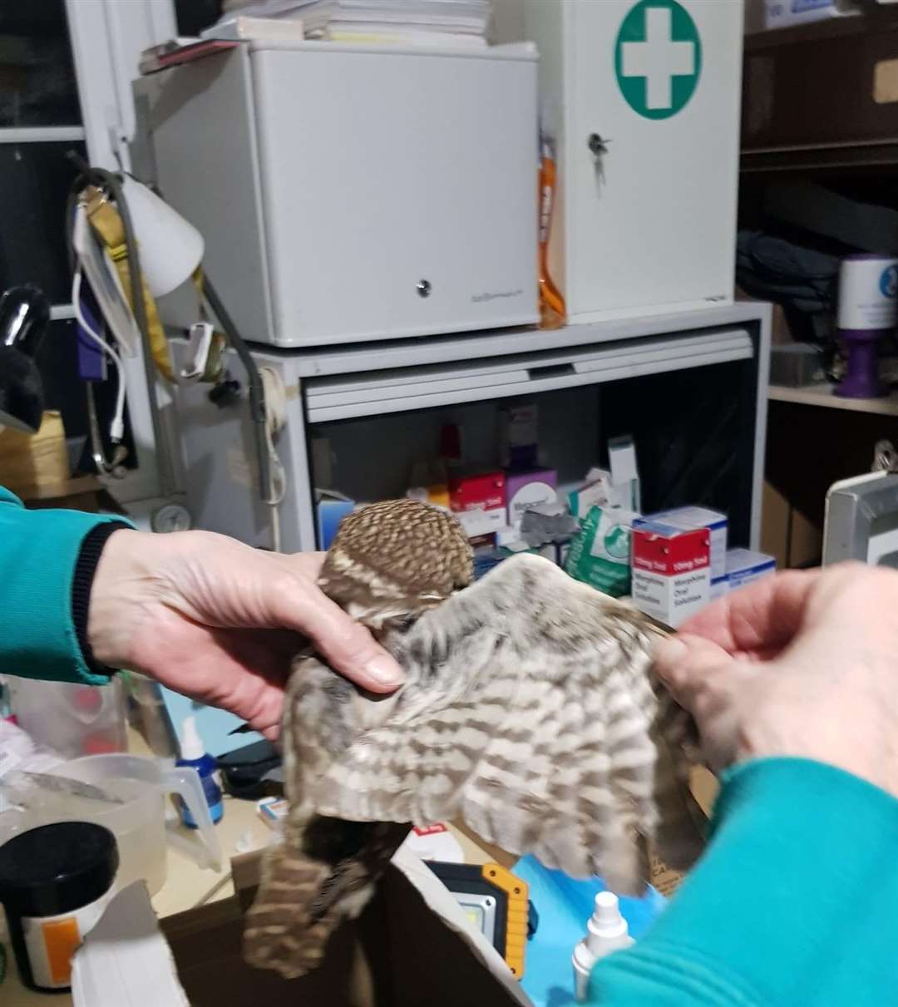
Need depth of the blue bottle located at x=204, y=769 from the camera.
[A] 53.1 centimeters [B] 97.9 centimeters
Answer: [B] 97.9 centimeters
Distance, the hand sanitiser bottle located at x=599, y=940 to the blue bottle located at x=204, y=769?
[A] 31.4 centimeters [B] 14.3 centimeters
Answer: [A] 31.4 centimeters
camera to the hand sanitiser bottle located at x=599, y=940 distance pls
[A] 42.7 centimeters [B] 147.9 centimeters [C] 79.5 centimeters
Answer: [C] 79.5 centimeters
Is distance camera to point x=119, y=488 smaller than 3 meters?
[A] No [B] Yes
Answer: [B] Yes
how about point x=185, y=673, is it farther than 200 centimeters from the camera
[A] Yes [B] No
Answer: [B] No
